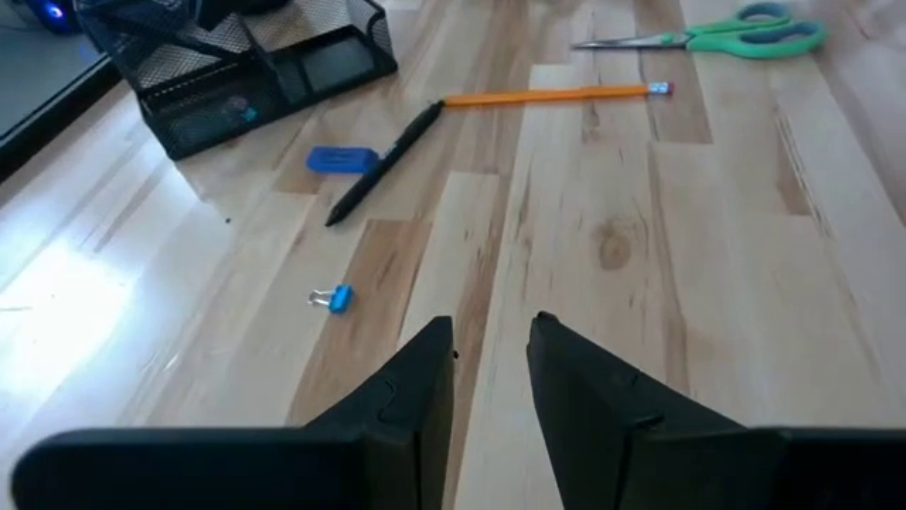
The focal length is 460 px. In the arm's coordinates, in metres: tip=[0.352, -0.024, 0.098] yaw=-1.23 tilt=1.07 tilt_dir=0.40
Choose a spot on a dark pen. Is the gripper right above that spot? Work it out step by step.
Dark pen: pixel (385, 165)
Going straight down, the gripper lands at: (508, 474)
Gap right in the image ~ -0.070 m
Gap up in the image ~ 0.200 m
Image right, in the arm's axes = (cos(yaw), sin(yaw)) = (cos(-1.23), sin(-1.23)) = (0.334, -0.942)
Image up, in the arm's axes = (-sin(yaw), cos(yaw)) = (0.942, 0.334)
Move = gap right * image right + gap up * image up = -0.070 * (0.334, -0.942) + 0.200 * (0.942, 0.334) = (0.165, 0.133) m
Target = tip + move = (0.352, -0.024) + (0.165, 0.133) = (0.517, 0.109) m
Distance to move = sqrt(0.165**2 + 0.133**2) = 0.212 m
Lined up (within 0.02 m)? 0.212 >= 0.02, so no
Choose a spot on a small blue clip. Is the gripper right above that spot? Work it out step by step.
Small blue clip: pixel (333, 296)
Going straight down, the gripper lands at: (508, 474)
Gap right in the image ~ -0.089 m
Gap up in the image ~ 0.092 m
Image right, in the arm's axes = (cos(yaw), sin(yaw)) = (cos(-1.23), sin(-1.23)) = (0.334, -0.942)
Image up, in the arm's axes = (-sin(yaw), cos(yaw)) = (0.942, 0.334)
Move = gap right * image right + gap up * image up = -0.089 * (0.334, -0.942) + 0.092 * (0.942, 0.334) = (0.057, 0.115) m
Target = tip + move = (0.352, -0.024) + (0.057, 0.115) = (0.409, 0.091) m
Distance to move = sqrt(0.057**2 + 0.115**2) = 0.128 m
Lined up (within 0.02 m)? 0.128 >= 0.02, so no
